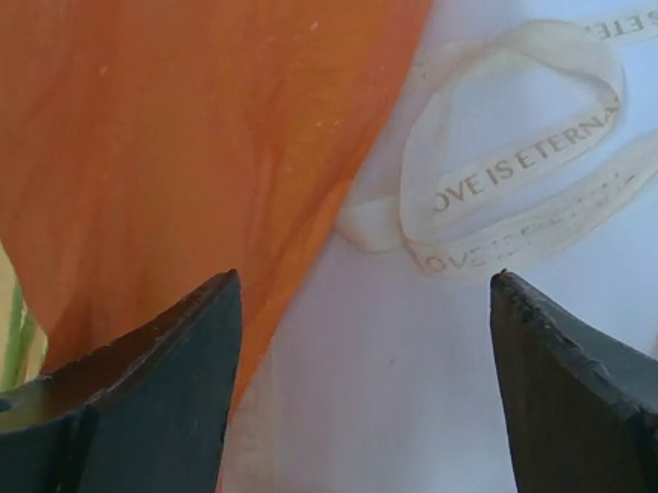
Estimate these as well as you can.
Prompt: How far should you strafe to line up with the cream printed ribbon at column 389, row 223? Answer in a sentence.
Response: That's 0.010 metres to the right.

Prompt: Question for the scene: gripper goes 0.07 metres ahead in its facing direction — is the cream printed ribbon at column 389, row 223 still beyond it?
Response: Yes

